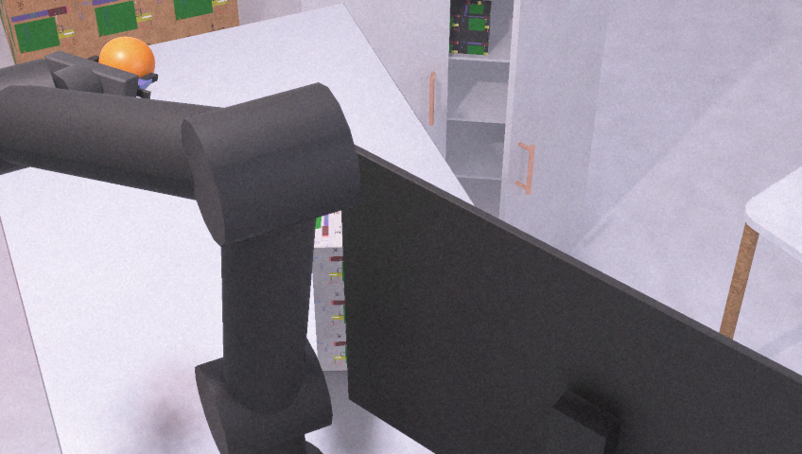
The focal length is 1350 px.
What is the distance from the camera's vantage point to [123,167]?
1.093 meters

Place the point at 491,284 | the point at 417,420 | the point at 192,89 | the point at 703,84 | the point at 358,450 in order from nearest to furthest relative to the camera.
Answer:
1. the point at 491,284
2. the point at 417,420
3. the point at 358,450
4. the point at 192,89
5. the point at 703,84

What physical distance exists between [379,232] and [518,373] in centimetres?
18.0

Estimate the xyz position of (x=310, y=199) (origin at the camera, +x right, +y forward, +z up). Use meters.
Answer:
(-0.066, 0.982, 0.020)

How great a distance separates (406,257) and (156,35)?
2110mm

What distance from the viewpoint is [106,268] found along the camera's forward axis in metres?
1.687

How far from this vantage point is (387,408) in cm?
139.8

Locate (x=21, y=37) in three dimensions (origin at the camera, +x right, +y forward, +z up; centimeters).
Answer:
(-86.4, 306.6, 43.1)

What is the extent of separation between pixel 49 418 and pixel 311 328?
116.7 centimetres

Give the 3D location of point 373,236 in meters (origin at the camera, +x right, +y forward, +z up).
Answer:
(-0.026, 1.245, -0.009)

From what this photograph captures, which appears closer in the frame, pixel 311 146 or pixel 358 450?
pixel 311 146

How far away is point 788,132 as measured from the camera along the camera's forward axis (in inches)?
127.62

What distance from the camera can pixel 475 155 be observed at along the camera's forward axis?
9.609 feet

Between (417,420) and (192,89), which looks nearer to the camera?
(417,420)

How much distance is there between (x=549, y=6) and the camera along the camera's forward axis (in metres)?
2.367

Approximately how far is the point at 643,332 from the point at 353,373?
413mm

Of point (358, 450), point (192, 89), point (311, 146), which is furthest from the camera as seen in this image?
point (192, 89)

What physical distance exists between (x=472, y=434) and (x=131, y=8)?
205.9cm

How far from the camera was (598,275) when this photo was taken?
107.6 centimetres

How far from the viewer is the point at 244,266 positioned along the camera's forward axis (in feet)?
3.493

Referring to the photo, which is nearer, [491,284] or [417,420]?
[491,284]

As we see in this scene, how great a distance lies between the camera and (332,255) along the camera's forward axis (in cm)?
143.6

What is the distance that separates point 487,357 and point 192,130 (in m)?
0.397
